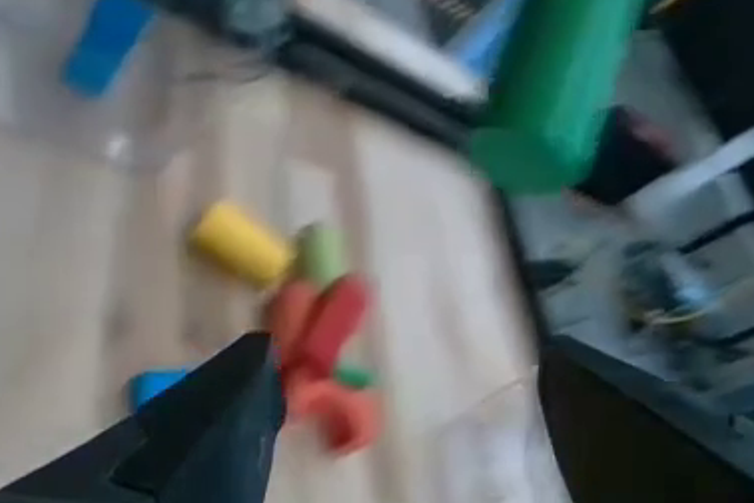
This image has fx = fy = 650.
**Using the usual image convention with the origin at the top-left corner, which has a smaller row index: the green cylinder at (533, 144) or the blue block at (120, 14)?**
the blue block

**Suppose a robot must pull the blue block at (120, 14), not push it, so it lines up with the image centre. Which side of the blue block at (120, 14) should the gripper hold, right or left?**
right

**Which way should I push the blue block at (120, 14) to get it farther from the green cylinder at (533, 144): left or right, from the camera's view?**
left

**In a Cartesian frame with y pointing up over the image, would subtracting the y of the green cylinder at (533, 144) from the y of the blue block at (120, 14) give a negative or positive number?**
positive

